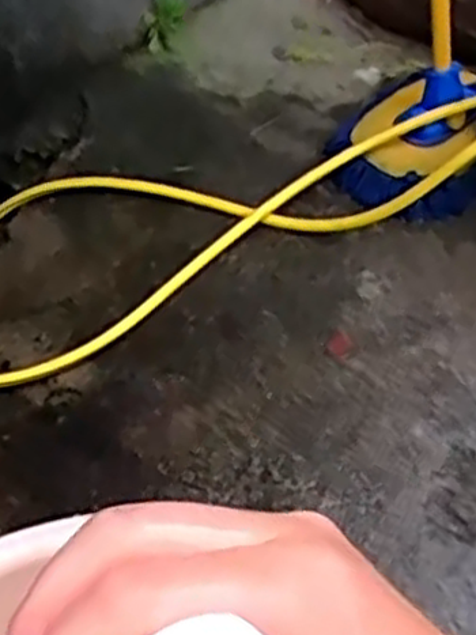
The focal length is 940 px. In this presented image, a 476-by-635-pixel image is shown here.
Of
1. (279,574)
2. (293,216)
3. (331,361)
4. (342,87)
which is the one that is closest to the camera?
(279,574)

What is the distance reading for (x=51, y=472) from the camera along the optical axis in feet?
2.820

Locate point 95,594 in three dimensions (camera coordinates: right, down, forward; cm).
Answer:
(-2.9, 5.7, 19.6)

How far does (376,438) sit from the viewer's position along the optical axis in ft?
2.808

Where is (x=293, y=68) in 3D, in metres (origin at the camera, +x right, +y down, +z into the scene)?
(0.072, -0.325, 1.221)

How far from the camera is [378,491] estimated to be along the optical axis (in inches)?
32.37

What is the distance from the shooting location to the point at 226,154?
1102mm

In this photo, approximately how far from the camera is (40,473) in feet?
2.818

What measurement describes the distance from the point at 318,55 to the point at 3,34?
1.329ft

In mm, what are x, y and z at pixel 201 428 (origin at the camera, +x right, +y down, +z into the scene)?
(-33, 103, 872)

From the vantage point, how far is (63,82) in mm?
1151

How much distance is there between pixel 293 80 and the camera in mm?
1220

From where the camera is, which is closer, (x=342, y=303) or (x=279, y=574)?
(x=279, y=574)

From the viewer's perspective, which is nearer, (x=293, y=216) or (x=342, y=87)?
(x=293, y=216)

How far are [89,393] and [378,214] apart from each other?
0.357 meters

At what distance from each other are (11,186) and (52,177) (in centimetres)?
5.8

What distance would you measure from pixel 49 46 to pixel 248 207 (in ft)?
1.029

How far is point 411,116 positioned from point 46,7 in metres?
0.444

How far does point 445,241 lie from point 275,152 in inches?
9.02

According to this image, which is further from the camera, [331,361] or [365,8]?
[365,8]

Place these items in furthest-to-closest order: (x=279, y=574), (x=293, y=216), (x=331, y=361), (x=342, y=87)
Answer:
(x=342, y=87)
(x=293, y=216)
(x=331, y=361)
(x=279, y=574)

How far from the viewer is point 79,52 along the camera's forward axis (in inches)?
45.34

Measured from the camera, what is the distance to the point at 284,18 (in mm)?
1287
